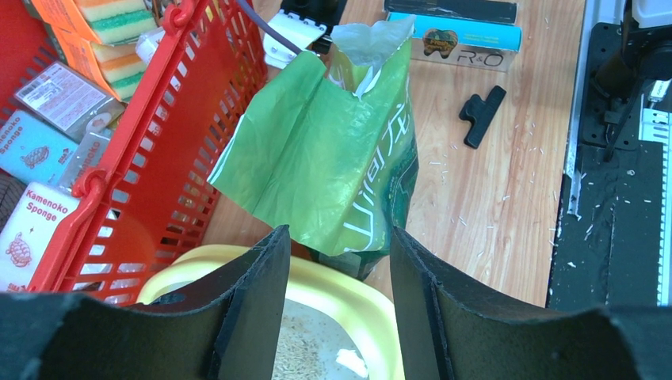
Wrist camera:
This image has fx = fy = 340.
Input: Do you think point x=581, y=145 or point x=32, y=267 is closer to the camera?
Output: It's point x=32, y=267.
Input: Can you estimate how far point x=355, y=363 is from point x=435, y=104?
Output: About 0.37 meters, straight-line.
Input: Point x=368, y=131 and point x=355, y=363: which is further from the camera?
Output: Point x=355, y=363 is further.
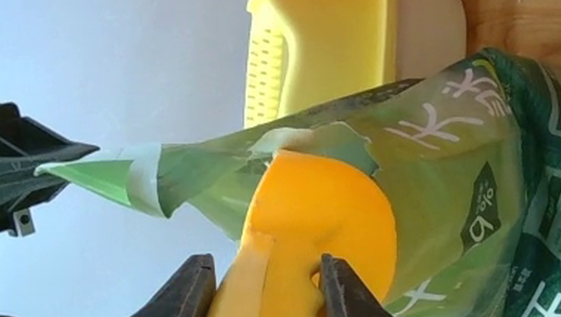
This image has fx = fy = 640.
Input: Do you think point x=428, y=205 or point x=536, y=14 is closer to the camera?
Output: It's point x=428, y=205.
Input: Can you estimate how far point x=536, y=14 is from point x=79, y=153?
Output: About 0.31 meters, straight-line.
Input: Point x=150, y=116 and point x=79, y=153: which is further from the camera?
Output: Point x=150, y=116 is further.
